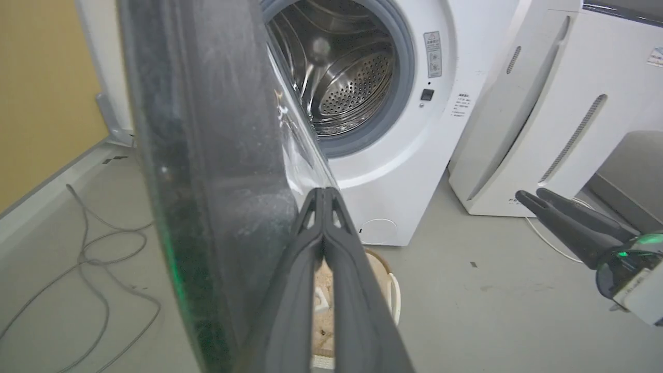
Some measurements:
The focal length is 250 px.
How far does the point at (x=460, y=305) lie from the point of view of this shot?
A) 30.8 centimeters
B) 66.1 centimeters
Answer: B) 66.1 centimeters
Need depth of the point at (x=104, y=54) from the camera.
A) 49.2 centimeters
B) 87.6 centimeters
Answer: B) 87.6 centimeters
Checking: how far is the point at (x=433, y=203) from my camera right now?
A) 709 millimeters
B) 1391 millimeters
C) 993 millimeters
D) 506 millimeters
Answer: C) 993 millimeters
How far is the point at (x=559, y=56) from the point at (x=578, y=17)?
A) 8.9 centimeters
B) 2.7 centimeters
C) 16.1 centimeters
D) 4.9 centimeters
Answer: A) 8.9 centimeters
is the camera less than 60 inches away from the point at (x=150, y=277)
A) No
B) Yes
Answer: B) Yes
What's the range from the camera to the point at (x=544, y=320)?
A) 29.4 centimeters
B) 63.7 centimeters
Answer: B) 63.7 centimeters
